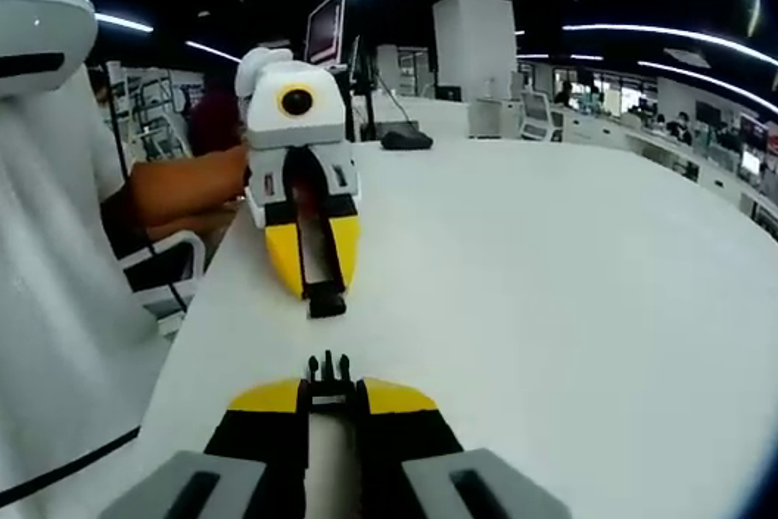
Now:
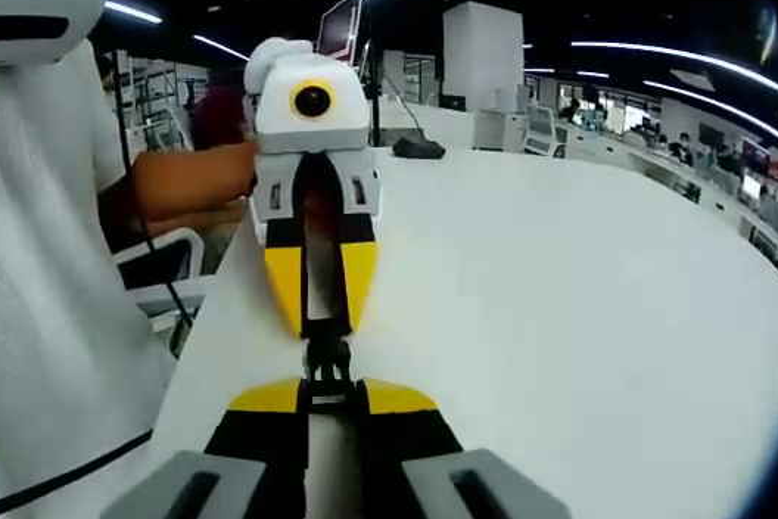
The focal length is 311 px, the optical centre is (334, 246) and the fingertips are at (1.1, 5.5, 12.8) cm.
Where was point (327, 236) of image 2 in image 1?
[316, 220]
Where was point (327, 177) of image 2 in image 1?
[312, 167]
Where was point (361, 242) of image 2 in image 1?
[346, 216]
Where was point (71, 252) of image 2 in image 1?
[79, 259]
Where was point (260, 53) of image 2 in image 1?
[248, 61]
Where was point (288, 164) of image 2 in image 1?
[277, 157]
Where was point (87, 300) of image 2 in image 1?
[96, 303]
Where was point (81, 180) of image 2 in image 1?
[85, 192]
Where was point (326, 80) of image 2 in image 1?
[307, 83]
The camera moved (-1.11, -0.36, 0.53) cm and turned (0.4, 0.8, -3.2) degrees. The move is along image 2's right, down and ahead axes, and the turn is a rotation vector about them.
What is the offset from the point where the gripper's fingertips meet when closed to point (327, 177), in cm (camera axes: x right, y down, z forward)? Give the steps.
In image 1: (312, 167)
Lens distortion: too large to triangulate
Depth ≈ 22.1 cm
Right of the camera = (x - centre x) * depth / focal length = (327 - 334) * 22.1 / 311 = -0.5 cm
Down from the camera = (y - centre y) * depth / focal length = (177 - 246) * 22.1 / 311 = -4.9 cm
From the fingertips = (right, down, depth) - fingertips = (-0.5, -4.9, 22.1) - (1.1, 5.5, 12.8) = (-1.6, -10.4, 9.3) cm
Between the fingers? no
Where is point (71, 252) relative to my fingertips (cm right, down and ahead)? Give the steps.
In image 1: (79, 259)
Lens distortion: too large to triangulate
Depth ≈ 16.8 cm
Right of the camera ≈ -19.3 cm
Down from the camera ≈ 0.4 cm
From the fingertips = (right, down, depth) - fingertips = (-19.3, 0.4, 16.8) - (1.1, 5.5, 12.8) = (-20.4, -5.1, 4.0) cm
Between the fingers? no
